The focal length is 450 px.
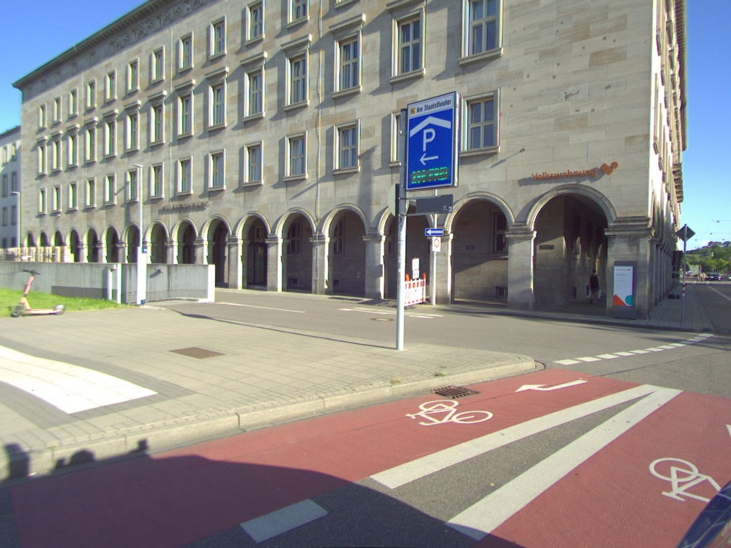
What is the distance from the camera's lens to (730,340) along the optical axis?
1131 cm

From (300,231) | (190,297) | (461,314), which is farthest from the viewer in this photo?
(300,231)

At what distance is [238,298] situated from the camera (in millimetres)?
20259

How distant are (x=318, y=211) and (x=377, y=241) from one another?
168 inches

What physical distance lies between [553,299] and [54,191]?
46294 mm

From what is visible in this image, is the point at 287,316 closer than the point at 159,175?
Yes

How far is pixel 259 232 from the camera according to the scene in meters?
32.2

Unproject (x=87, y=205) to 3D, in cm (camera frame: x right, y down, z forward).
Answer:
(-2428, -578, 3967)

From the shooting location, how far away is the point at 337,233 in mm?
28168

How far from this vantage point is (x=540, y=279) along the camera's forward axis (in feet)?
68.5

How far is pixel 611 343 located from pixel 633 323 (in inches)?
203

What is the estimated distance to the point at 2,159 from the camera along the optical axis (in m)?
62.7

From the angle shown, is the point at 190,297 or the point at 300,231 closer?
the point at 190,297

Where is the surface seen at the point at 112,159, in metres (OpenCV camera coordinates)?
(-20.90, -9.11, 37.36)

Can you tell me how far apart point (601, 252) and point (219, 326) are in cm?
2505

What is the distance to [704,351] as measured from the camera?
948 centimetres

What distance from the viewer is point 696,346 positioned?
10.1 m

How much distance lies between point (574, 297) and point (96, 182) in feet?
126

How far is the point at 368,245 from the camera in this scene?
73.3 feet

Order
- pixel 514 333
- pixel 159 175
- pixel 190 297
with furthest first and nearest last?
1. pixel 159 175
2. pixel 190 297
3. pixel 514 333

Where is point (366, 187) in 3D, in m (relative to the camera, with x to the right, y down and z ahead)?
(0.06, -4.14, 22.33)

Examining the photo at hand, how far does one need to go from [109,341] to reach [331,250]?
16.5 m

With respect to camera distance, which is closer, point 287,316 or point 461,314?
point 287,316
